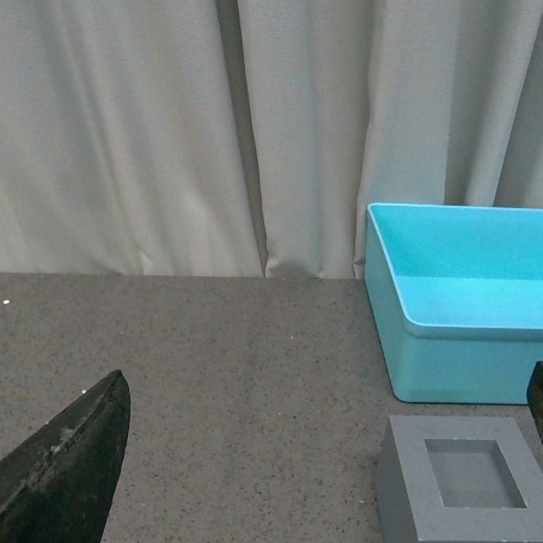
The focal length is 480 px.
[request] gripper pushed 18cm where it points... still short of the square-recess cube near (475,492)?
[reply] no
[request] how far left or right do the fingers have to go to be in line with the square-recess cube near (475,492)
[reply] 11.8cm to the right or so.
